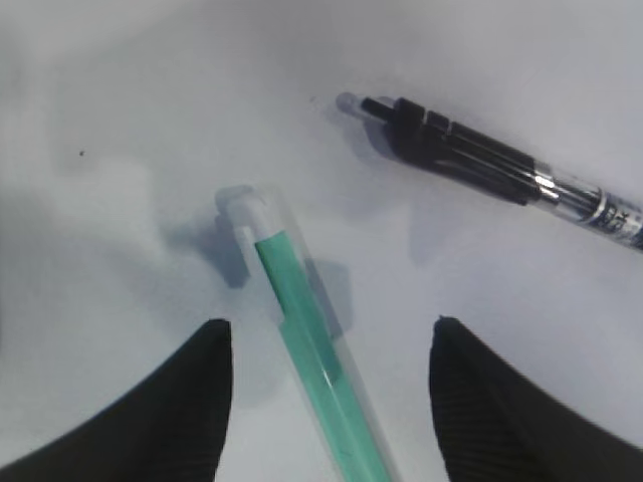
> How far does the camera sit from the black pen at (425,140)?
a. 0.057m
b. 0.138m
c. 0.089m
d. 0.037m
b
> How far would the fingers have to move in a straight line to touch the green pen at (304,331) (meters)?
0.022m
> Does the end effector have to travel left to line up with the black pen at (425,140)?
a. Yes
b. No
b
